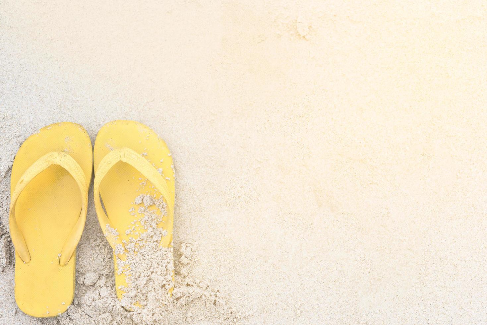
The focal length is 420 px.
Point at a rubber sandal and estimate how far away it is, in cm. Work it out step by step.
Location: (48, 216)
Edges: (38, 316), (57, 123)
Size in pixels = √((57 − 38)² + (316 − 123)²) = 194 px
True size ≈ 26.3 cm
Depth = focal length × true size / size in pixels = 420 × 26.3 / 194 = 56.9 cm
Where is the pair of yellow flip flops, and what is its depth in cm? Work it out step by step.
Location: (66, 203)
Edges: (15, 298), (145, 126)
Size in pixels = √((145 − 15)² + (298 − 126)²) = 216 px
True size ≈ 29.4 cm
Depth = focal length × true size / size in pixels = 420 × 29.4 / 216 = 57.2 cm
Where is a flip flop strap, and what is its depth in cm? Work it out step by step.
Location: (29, 177)
Edges: (28, 262), (59, 151)
Size in pixels = √((59 − 28)² + (262 − 151)²) = 115 px
True size ≈ 15.0 cm
Depth = focal length × true size / size in pixels = 420 × 15.0 / 115 = 54.8 cm
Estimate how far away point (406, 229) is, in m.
0.588
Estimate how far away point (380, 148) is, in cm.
58.9
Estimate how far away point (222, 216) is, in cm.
58.6
